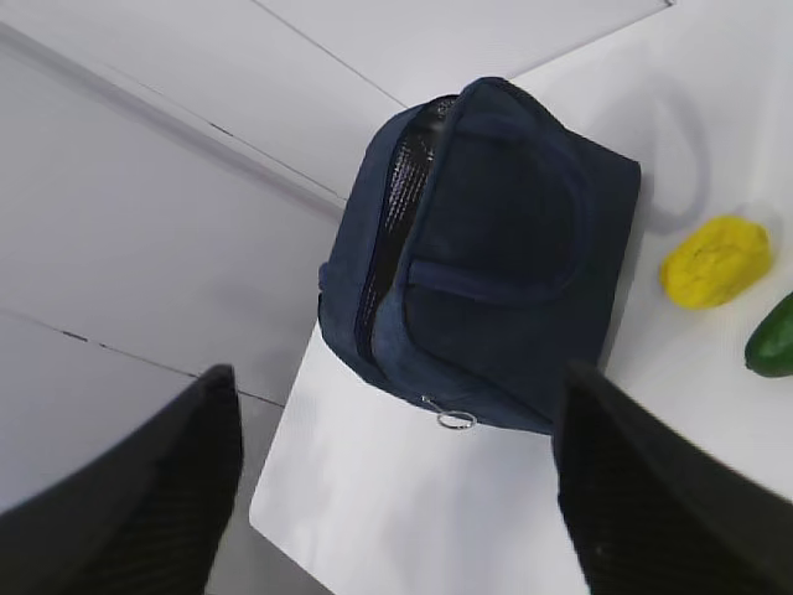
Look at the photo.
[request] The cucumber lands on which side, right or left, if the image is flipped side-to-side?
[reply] left
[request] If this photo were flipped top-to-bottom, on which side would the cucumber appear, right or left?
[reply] right
